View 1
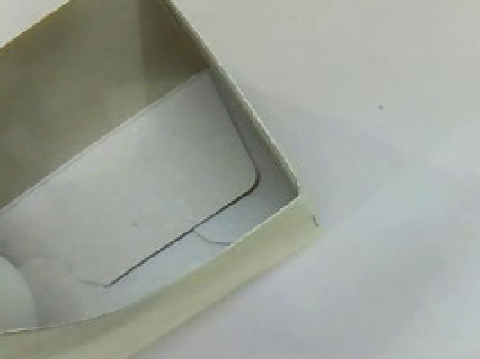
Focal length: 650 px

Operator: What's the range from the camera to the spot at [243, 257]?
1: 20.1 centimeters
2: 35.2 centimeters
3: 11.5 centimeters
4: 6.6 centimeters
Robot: 1
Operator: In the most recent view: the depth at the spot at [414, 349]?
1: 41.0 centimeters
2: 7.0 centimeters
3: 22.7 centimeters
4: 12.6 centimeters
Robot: 3
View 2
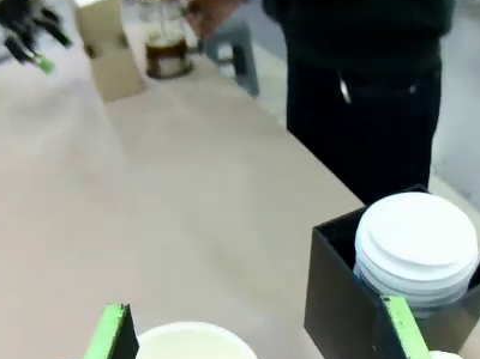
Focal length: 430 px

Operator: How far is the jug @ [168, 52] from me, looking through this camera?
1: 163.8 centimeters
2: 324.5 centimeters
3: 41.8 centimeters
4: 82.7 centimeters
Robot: 4
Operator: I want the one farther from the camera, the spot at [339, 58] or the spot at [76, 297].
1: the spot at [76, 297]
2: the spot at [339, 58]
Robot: 2
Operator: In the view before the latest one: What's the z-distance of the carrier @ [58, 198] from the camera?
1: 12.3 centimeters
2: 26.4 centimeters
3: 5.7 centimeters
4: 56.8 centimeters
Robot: 2
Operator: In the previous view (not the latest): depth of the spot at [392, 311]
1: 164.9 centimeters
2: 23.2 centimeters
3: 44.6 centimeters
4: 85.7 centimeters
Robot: 2
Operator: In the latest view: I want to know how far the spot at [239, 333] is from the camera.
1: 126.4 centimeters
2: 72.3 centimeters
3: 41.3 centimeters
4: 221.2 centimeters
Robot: 3
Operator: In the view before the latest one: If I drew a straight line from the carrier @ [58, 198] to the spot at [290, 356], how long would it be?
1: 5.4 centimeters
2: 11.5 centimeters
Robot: 2
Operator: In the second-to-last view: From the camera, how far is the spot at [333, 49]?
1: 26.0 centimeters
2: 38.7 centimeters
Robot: 1
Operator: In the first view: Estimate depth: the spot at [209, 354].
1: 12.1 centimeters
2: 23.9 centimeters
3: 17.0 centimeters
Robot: 2
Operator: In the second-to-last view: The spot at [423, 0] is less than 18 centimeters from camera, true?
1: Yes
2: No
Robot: 2
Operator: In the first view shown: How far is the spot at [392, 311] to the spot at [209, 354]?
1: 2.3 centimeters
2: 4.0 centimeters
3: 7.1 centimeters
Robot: 3
